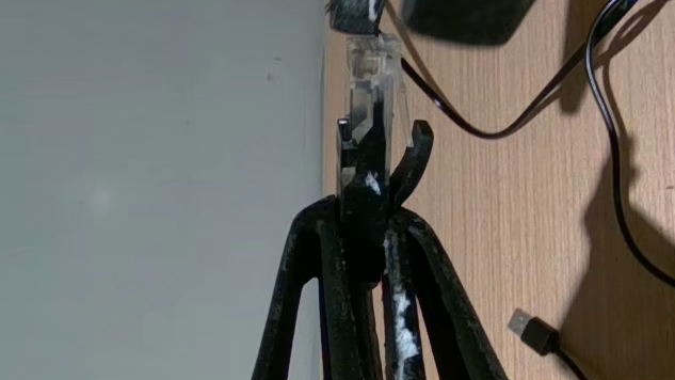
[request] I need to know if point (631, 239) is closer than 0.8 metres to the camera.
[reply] yes
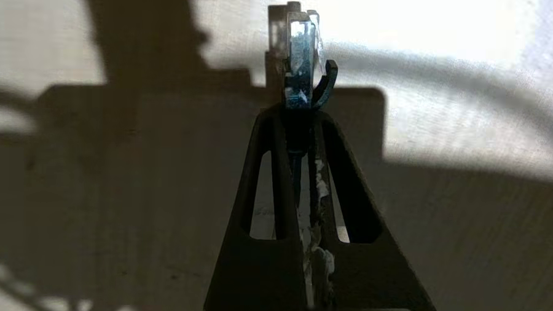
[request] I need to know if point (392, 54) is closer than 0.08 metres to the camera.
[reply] no
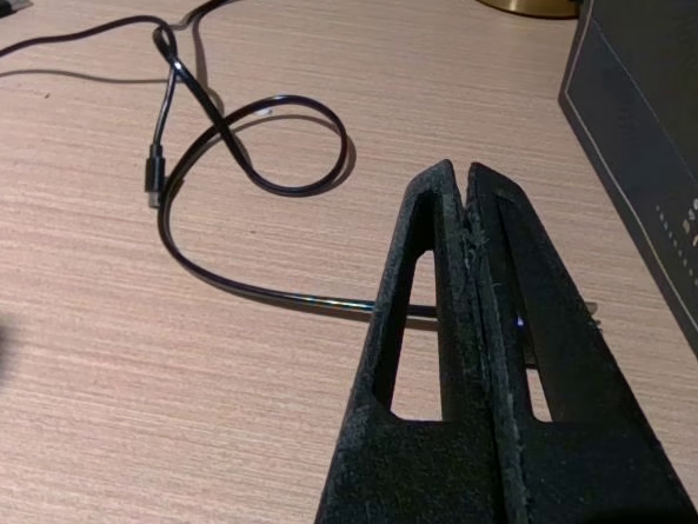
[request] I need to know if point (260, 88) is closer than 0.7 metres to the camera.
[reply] yes
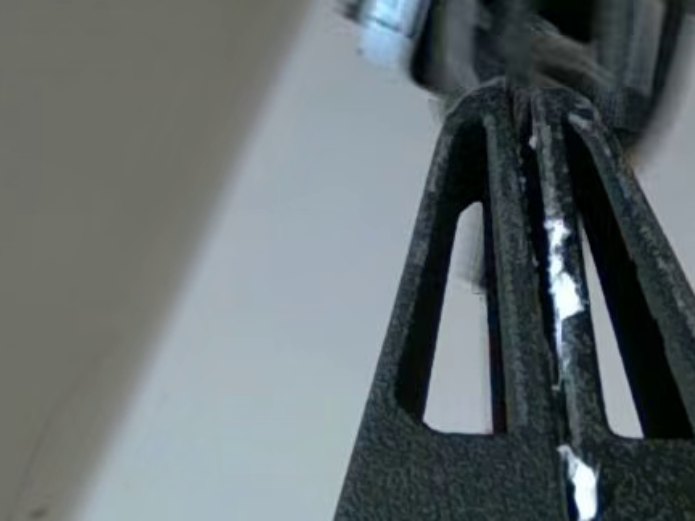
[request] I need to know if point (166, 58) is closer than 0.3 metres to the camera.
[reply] no
